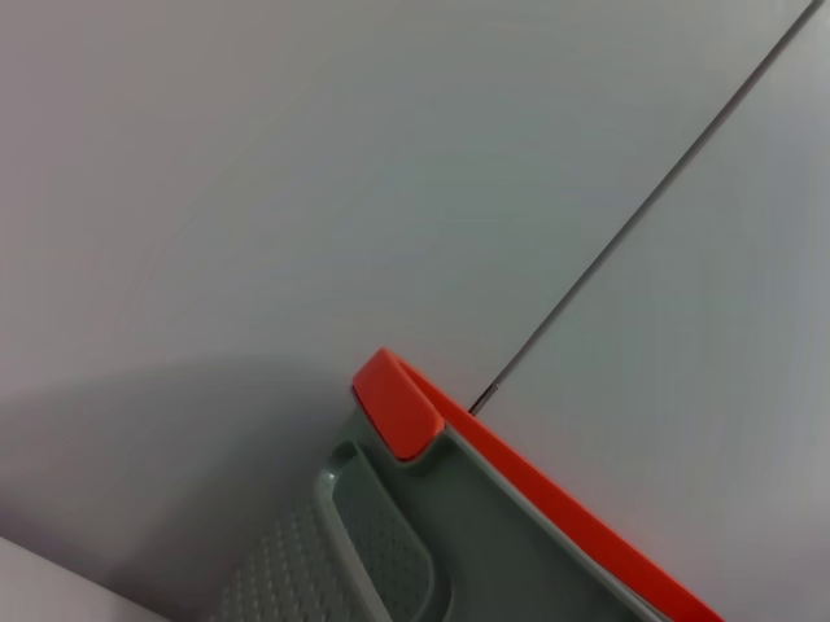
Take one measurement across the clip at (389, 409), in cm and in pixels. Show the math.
Physical span ≈ 2.6 cm
Edge pixels: (371, 423), (420, 388)
Span in pixels = √((420 − 371)² + (423 − 388)²) = 60 px
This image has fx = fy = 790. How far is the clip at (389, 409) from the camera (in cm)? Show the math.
Depth = focal length × physical span / span in pixels = 790 × 2.6 / 60 = 34.2 cm
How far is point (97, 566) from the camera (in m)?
0.433
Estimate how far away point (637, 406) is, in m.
0.529
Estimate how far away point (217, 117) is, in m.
0.397
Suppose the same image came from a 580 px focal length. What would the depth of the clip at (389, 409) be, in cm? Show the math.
Depth = focal length × physical span / span in pixels = 580 × 2.6 / 60 = 25.1 cm
